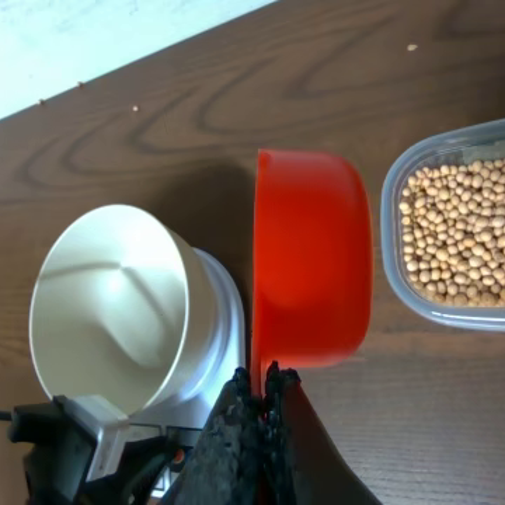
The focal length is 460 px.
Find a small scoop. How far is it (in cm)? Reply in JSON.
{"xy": [313, 261], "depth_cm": 9.4}
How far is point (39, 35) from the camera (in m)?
0.491
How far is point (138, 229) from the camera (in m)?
0.376
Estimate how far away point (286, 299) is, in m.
0.093
